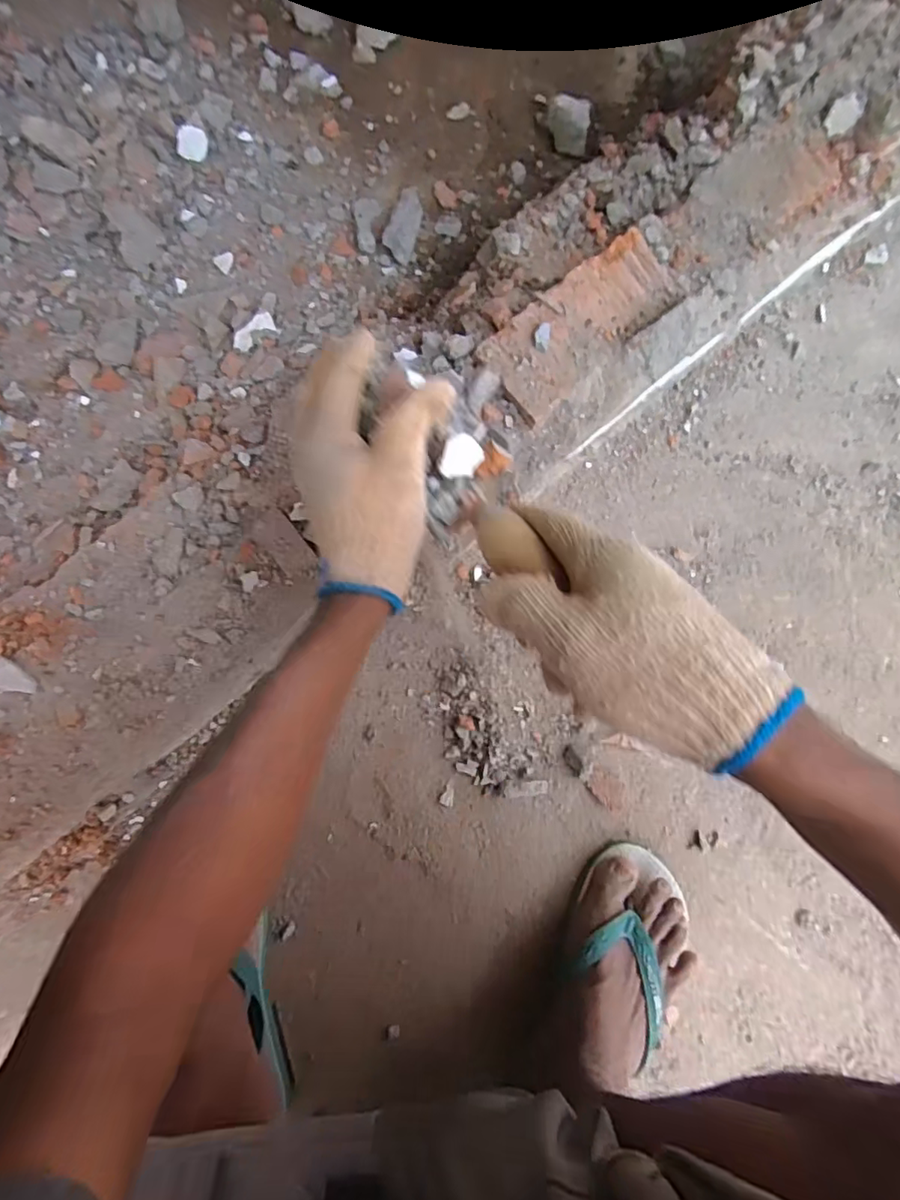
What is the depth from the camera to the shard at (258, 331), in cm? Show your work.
Edge pixels: (232, 346), (273, 319)
Physical size across the line of sight ≈ 5.3 cm
Size in the image = sqrt((273 - 232)^2 + (346 - 319)^2) = 49 px
Focal length ≈ 550 px
Distance from the camera = focal length * physical size / size in the image = 550 * 5.3 / 49 = 59.5 cm
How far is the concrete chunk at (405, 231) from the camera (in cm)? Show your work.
Edge pixels: (415, 189), (394, 261)
Physical size across the line of sight ≈ 8.6 cm
Size in the image = sqrt((415 - 394)^2 + (261 - 189)^2) = 75 px
Distance from the camera = focal length * physical size / size in the image = 550 * 8.6 / 75 = 63.1 cm
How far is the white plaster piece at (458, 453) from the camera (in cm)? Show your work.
Edge pixels: (437, 461), (483, 461)
Physical size across the line of sight ≈ 2.9 cm
Size in the image = 483 - 437 = 46 px
Distance from the camera = focal length * physical size / size in the image = 550 * 2.9 / 46 = 34.7 cm
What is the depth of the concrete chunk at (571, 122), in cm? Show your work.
Edge pixels: (568, 95), (568, 157)
Physical size across the line of sight ≈ 7.0 cm
Size in the image = 157 - 95 = 62 px
Distance from the camera = focal length * physical size / size in the image = 550 * 7.0 / 62 = 62.1 cm
